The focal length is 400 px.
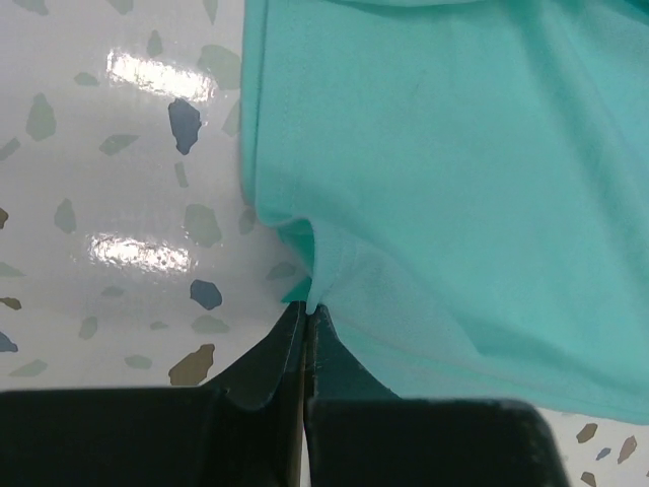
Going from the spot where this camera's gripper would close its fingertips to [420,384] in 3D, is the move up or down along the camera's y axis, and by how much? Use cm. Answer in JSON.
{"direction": "down", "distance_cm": 4.9}

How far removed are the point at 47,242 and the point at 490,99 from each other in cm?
20.3

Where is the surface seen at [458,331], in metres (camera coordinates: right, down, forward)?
(0.067, 0.044, 0.207)

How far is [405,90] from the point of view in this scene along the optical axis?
0.575 ft

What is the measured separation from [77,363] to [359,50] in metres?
0.184

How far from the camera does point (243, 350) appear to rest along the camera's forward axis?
7.41 inches

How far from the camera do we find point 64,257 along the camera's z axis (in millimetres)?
163

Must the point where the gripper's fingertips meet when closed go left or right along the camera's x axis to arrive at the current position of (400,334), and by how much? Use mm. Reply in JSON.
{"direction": "right", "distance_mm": 43}

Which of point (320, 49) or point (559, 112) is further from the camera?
point (559, 112)

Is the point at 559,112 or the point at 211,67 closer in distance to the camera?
the point at 211,67

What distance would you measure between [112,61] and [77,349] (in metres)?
0.122

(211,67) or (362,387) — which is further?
(211,67)

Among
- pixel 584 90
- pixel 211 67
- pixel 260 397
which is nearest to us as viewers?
pixel 260 397

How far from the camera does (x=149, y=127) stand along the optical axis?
6.23 inches

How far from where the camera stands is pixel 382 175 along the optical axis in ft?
0.596

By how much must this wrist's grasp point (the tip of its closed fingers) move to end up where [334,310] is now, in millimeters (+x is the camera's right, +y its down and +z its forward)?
(10, 6, 38)

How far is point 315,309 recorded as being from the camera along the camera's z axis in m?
0.133

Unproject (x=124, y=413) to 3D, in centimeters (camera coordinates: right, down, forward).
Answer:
(-1.7, 1.3, 3.2)

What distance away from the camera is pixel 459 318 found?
20.5cm

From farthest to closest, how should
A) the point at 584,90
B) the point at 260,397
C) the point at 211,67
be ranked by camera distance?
1. the point at 584,90
2. the point at 211,67
3. the point at 260,397

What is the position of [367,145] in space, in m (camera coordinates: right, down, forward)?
(0.016, -0.045, 0.177)

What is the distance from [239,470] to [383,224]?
0.149 meters

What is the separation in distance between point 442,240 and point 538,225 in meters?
0.055

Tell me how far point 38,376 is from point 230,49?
0.535 feet

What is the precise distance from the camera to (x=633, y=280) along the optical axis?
0.226 meters

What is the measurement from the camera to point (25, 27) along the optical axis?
14.2cm

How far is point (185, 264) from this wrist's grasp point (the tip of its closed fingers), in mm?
64
